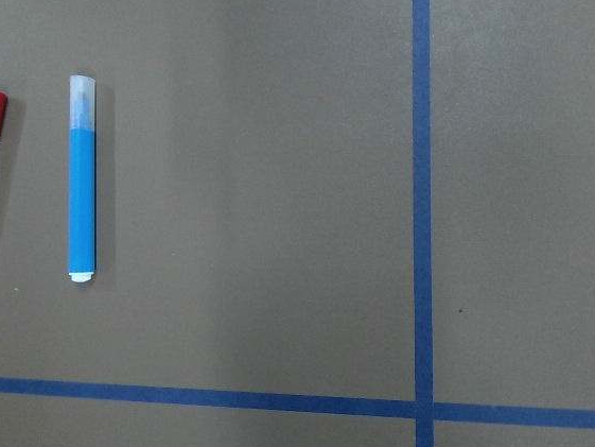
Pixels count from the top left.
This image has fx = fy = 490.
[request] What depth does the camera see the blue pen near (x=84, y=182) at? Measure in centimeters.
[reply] About 31.9 cm.
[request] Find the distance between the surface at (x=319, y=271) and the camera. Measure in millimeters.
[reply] About 297 mm.
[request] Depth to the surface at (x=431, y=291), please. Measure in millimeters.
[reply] About 285 mm.
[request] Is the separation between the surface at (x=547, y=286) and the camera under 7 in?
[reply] No.
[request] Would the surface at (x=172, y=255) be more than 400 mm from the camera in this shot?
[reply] No.
